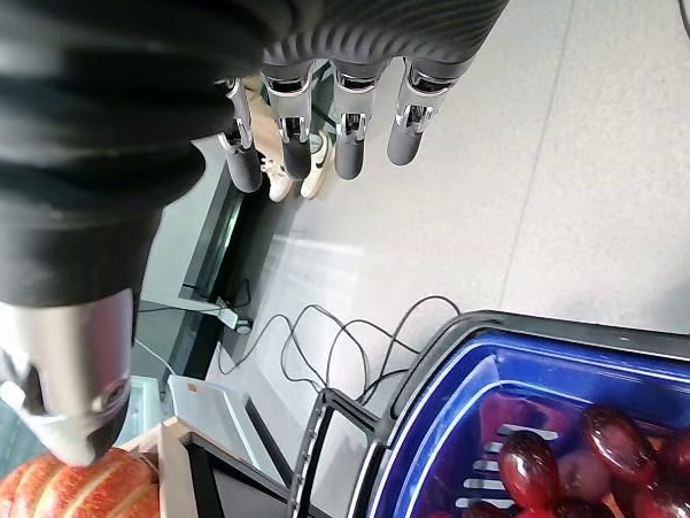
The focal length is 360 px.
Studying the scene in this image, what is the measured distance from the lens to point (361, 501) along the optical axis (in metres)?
0.261

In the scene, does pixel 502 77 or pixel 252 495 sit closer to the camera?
pixel 252 495

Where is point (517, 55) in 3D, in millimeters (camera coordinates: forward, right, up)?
(767, 344, 408)

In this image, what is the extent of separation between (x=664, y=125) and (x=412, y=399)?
550 mm

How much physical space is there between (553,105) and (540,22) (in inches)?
8.22

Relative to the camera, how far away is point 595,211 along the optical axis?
0.559 m

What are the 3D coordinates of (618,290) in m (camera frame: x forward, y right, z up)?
(0.502, 0.359, -0.041)

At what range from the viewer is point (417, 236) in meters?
0.836

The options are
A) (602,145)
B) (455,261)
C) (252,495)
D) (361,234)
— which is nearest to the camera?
(252,495)

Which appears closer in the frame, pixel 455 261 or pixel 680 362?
pixel 680 362

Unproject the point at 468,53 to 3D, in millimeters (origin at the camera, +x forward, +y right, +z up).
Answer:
(93, 30, 51)

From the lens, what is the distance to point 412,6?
71mm

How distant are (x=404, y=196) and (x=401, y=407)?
0.713 metres

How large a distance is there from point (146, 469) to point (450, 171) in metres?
0.751

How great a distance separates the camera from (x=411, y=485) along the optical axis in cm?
25.1

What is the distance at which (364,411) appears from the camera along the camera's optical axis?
295 mm

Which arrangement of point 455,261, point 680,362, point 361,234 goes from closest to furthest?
point 680,362 → point 455,261 → point 361,234

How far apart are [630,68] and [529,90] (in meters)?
0.159

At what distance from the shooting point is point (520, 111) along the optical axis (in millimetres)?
717

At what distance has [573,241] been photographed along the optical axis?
0.569m

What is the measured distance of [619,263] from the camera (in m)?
0.512

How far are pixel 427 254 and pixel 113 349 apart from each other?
76.6cm

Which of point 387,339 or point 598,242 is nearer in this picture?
point 598,242
